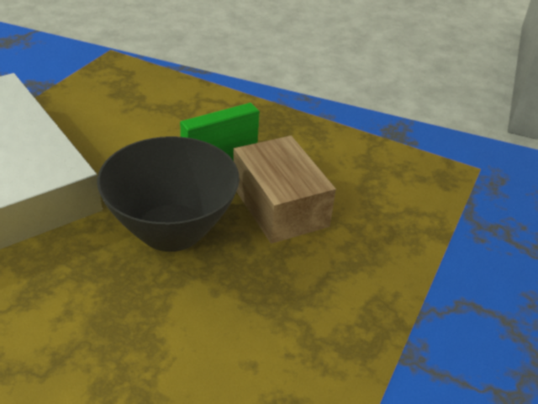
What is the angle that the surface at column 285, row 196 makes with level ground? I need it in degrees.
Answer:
0°.
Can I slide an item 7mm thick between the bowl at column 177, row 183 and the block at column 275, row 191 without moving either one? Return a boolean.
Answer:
True
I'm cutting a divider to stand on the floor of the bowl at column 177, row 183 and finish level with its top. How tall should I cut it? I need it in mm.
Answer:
39mm.
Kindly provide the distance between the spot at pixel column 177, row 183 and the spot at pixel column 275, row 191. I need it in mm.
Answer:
67mm.
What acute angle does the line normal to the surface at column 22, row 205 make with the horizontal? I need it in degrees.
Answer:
1°.
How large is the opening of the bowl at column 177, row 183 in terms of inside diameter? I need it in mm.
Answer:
79mm.
